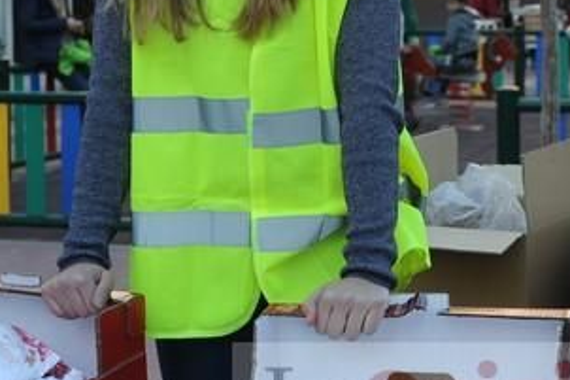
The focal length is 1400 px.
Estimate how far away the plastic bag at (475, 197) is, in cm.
329.1
